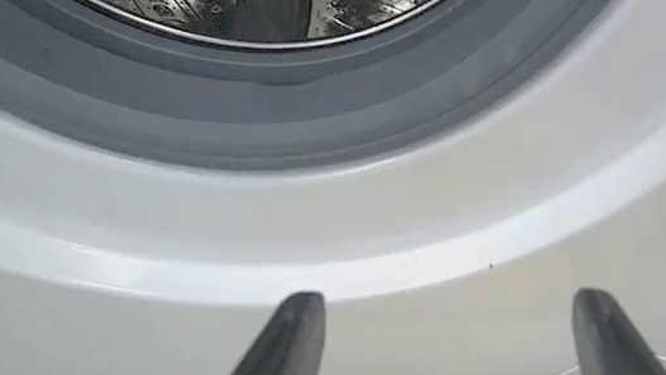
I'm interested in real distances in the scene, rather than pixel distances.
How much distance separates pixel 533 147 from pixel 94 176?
21.1cm

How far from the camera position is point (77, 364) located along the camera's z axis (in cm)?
40.8

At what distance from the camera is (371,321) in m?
0.366

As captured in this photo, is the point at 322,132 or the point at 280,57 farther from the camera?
the point at 280,57

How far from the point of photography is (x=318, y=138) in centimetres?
30.2

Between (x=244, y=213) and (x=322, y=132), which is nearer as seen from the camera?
(x=322, y=132)

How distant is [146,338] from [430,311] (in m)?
0.166

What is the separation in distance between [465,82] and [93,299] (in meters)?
0.229

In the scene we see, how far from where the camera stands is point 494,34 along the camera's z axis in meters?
0.261

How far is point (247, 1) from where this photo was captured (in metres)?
0.641

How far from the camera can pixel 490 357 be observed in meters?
0.390

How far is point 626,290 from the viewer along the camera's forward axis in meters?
0.336

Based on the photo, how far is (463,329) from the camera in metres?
0.369

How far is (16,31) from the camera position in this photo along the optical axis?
0.314 m

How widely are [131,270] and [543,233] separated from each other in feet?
0.723

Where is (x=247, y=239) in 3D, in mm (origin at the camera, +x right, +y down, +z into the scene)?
(-45, 29, 353)

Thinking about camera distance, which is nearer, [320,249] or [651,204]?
[651,204]

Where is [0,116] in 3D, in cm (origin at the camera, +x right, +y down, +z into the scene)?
(-14.1, -2.9, 30.7)

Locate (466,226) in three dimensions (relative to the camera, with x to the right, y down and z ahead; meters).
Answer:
(0.070, 0.021, 0.332)

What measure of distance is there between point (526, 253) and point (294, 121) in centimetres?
13.4

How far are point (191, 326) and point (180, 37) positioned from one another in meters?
0.159
